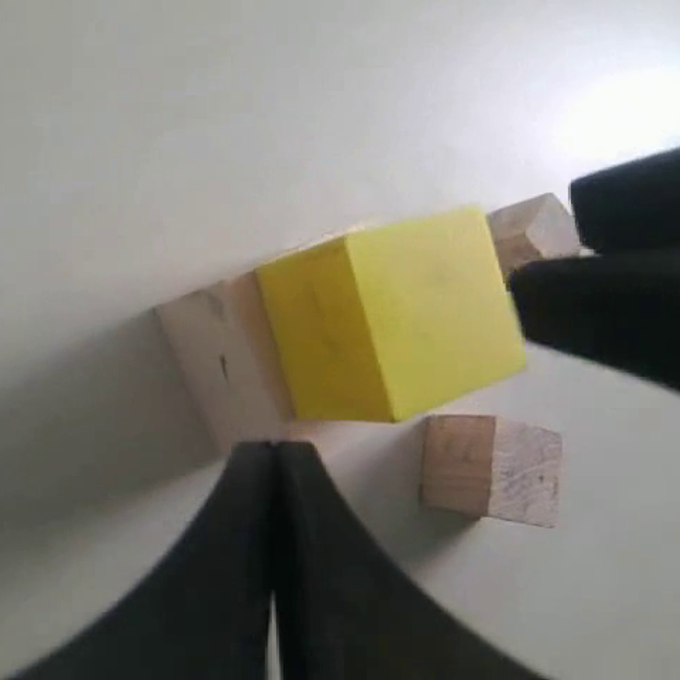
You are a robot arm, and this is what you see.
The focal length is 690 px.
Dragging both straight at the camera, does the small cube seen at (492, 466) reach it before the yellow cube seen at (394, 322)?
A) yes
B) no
B
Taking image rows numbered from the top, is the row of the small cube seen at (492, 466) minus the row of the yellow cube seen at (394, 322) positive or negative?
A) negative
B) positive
B
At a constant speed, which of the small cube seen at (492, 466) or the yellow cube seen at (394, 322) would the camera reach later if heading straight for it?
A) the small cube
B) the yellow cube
A
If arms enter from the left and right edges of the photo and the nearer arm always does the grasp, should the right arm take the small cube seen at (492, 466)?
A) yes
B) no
A
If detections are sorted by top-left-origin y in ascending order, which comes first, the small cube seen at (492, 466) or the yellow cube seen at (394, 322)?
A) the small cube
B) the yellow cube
B
